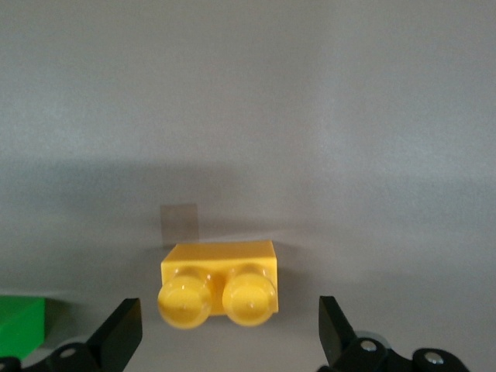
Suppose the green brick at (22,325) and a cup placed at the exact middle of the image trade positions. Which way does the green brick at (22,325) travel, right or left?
right

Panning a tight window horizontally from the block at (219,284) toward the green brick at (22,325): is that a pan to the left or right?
left

